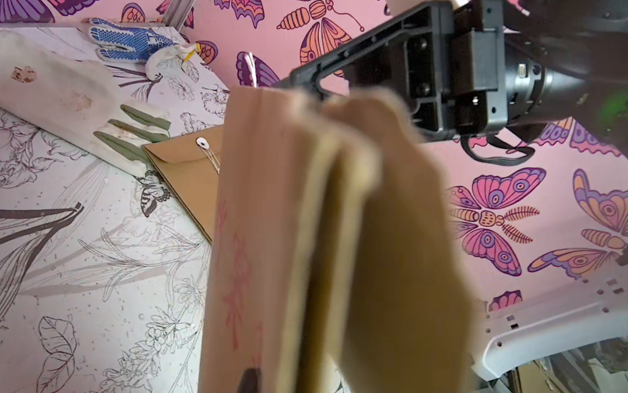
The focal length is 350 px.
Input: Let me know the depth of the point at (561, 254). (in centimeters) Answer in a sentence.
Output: The distance between the lens and the point at (561, 254) is 75.3 cm.
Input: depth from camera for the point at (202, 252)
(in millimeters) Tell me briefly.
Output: The point at (202, 252) sits 479 mm from the camera.
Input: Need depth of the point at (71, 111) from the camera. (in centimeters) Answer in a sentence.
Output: The range from the camera to the point at (71, 111) is 44.5 cm.
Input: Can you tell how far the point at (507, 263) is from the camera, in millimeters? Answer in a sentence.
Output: From the lens, the point at (507, 263) is about 794 mm away.
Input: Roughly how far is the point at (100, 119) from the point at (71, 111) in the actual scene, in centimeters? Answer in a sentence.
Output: As the crow flies, the point at (100, 119) to the point at (71, 111) is 3.7 cm.
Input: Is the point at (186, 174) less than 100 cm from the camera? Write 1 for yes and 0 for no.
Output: 1
